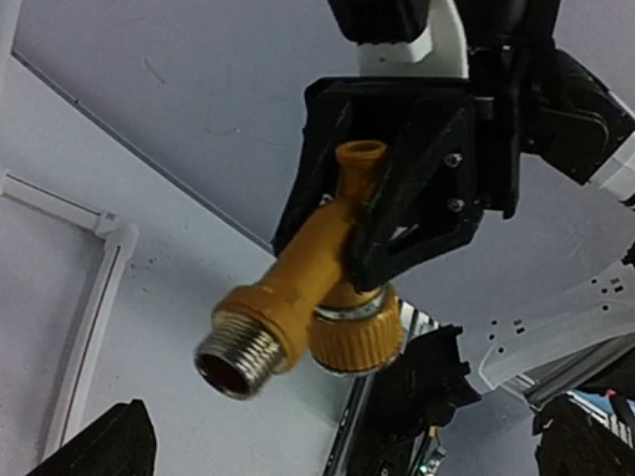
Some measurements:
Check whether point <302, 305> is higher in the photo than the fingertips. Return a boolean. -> True.
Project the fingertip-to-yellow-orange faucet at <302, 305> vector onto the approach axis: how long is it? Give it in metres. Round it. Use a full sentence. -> The along-axis distance from the fingertips to the yellow-orange faucet at <302, 305> works out to 0.05 m.
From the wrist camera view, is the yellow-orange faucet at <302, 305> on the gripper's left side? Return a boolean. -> true
